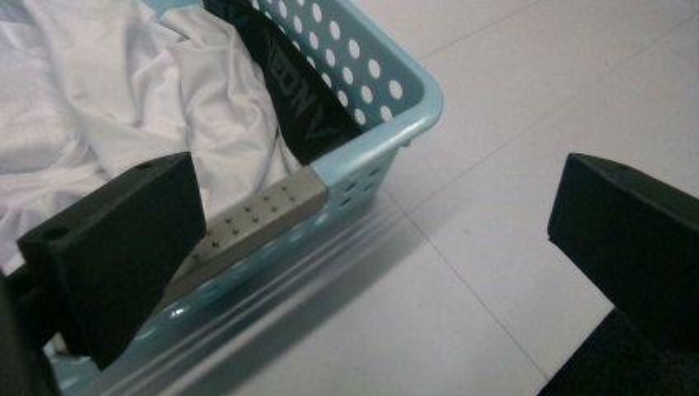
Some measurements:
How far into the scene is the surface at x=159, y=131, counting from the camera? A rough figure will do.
It's 18 cm away.
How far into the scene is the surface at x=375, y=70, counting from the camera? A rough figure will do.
It's 16 cm away.
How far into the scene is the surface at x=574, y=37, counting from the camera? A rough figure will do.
It's 31 cm away.
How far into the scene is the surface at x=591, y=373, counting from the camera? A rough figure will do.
It's 18 cm away.
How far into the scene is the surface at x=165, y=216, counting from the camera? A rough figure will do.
It's 7 cm away.
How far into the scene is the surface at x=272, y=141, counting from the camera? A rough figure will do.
It's 19 cm away.
